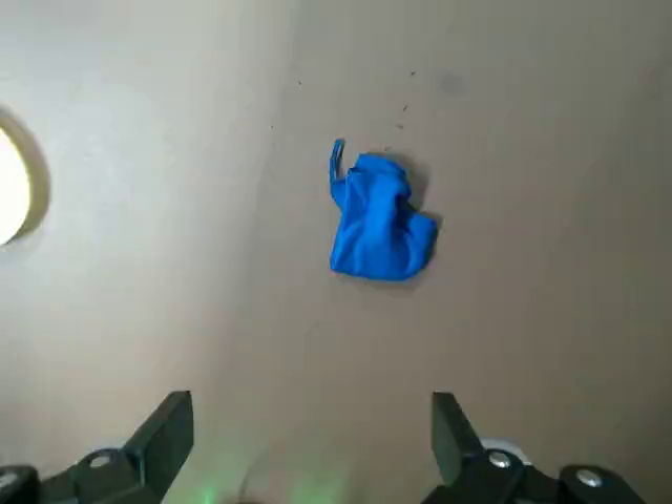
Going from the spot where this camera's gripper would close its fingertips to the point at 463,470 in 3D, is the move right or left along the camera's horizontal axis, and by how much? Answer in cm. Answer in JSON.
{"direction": "right", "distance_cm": 3.9}

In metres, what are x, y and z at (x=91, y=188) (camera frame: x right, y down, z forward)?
(-0.294, -0.078, 0.483)

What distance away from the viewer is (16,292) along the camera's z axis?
533mm

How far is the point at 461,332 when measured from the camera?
1.753 feet

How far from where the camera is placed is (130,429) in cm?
60.6

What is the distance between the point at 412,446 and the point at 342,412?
12.1 centimetres

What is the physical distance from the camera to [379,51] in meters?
0.43

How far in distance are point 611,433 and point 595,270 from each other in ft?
0.87

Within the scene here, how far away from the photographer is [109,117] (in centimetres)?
45.5

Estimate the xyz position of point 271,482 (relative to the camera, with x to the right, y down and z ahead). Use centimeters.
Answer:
(-10.3, 35.9, 63.3)

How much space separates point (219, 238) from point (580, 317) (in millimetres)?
471

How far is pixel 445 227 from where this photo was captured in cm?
48.8

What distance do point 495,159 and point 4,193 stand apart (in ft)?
1.88

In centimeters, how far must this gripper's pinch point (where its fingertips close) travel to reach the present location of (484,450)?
7.1

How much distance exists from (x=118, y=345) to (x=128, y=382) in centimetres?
6.1

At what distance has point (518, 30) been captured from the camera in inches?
16.36

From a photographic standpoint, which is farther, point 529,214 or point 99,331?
point 99,331

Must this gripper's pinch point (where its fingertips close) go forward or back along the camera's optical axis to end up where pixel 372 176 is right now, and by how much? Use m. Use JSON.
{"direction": "forward", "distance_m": 0.287}

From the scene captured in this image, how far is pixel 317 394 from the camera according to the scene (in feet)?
1.89

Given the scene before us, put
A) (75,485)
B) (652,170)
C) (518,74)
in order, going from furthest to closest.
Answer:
(652,170) → (518,74) → (75,485)

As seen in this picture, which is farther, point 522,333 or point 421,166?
point 522,333

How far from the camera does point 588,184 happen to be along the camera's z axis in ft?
1.53

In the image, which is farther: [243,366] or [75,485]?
[243,366]

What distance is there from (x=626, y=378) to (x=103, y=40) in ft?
2.52

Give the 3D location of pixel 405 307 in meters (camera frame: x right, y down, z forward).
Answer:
(0.088, 0.069, 0.524)

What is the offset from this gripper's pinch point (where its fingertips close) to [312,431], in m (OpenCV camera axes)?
(-0.028, 0.206, 0.441)

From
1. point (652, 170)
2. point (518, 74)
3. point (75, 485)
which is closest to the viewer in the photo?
point (75, 485)
